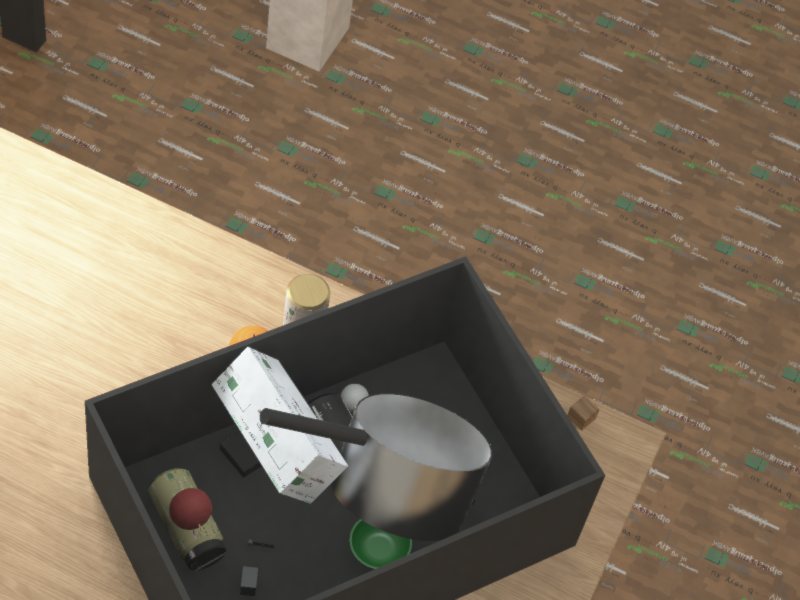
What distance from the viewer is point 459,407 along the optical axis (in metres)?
2.859

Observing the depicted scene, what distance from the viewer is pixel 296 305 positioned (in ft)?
9.151

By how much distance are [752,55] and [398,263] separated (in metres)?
1.104

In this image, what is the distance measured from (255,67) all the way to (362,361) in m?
1.667

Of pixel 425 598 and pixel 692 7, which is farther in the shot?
pixel 692 7

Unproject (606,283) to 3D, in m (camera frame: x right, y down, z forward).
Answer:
(0.456, -0.036, 4.124)

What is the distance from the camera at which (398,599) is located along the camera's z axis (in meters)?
2.565

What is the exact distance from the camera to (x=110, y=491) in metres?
2.607

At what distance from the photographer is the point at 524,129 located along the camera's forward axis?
4.341m

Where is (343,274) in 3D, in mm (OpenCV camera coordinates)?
(-123, -55, 4060)

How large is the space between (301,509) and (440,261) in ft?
4.750

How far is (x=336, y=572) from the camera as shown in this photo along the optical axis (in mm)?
2683

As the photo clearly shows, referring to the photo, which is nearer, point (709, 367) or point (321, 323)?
point (321, 323)

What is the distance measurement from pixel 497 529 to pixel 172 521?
18.36 inches

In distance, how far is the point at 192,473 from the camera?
2.746m

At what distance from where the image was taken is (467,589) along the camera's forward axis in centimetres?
267.3

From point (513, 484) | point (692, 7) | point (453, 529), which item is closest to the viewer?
point (453, 529)
